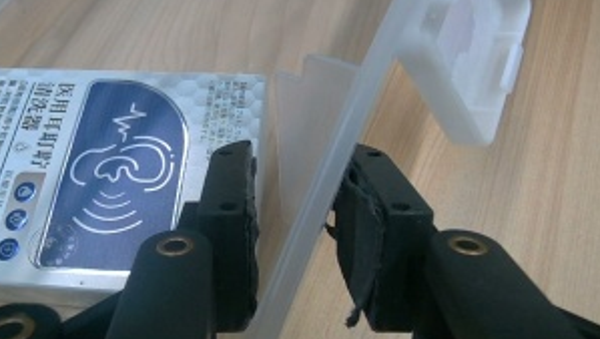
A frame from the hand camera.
the spot at <145, 203> ↔ the spot at <5, 49> distance (mm): 150
dist the spot at <444, 49> to the spot at <191, 181> (mm): 87
farther one between the spot at <145, 203> and the spot at <368, 1>: spot at <368, 1>
camera-to-spot at <5, 49> distance (mm): 220
the spot at <444, 49> depth from viewpoint (mm): 117
the spot at <187, 7> distance to camera (mm): 238
